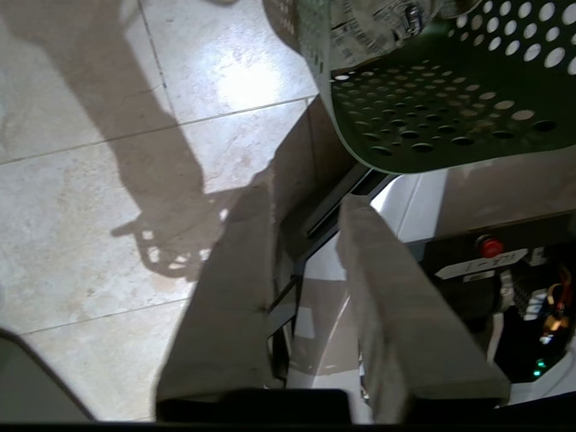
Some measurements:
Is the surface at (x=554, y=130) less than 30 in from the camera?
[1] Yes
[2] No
[1]
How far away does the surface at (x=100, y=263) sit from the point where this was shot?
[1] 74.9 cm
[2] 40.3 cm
[1]
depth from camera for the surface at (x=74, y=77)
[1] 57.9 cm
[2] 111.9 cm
[1]
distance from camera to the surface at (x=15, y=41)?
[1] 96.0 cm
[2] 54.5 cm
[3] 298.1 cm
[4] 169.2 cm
[2]
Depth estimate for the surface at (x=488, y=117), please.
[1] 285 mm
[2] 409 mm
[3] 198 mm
[2]
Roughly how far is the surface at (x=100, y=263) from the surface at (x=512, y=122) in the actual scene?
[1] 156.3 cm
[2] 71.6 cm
[2]
